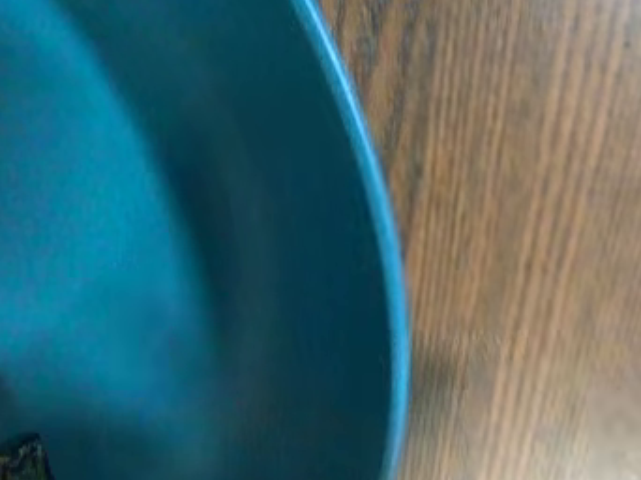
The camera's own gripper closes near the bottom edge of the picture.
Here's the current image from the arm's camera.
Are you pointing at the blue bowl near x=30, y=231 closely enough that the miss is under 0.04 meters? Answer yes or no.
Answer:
No.
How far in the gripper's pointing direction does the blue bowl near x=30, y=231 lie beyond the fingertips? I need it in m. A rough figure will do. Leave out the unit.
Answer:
0.04
